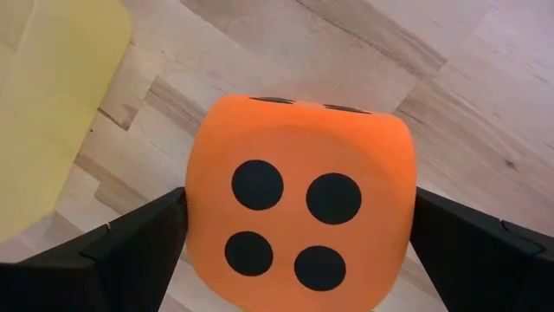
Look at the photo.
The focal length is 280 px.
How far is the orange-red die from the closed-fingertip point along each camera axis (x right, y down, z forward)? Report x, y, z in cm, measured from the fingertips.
-0.2, -0.9, -1.9

